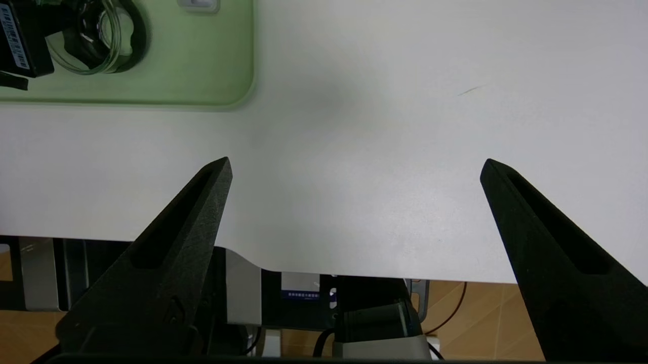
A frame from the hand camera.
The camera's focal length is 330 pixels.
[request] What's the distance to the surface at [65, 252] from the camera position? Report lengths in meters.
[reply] 0.482m.
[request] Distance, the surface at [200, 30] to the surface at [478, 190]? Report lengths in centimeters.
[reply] 30.9cm.
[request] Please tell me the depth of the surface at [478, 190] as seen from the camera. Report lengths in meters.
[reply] 0.318m.
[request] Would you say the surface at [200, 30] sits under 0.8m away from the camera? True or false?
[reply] True.
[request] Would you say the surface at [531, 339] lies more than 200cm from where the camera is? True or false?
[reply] False.
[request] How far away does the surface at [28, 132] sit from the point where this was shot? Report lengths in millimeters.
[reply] 342mm.
